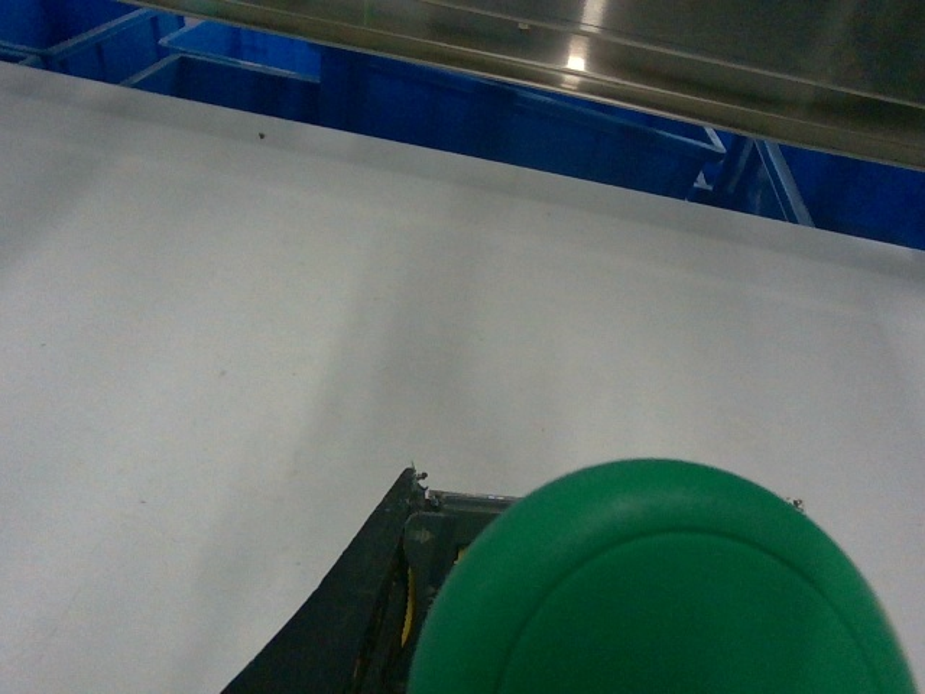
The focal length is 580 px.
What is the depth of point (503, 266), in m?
0.351
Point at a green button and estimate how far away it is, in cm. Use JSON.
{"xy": [667, 592], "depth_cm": 5.8}
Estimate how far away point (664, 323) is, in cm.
34.3
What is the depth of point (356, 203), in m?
0.368
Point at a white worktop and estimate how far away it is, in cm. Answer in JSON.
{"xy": [291, 291], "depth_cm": 31.7}
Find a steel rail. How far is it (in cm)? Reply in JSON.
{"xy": [651, 57], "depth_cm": 31.6}
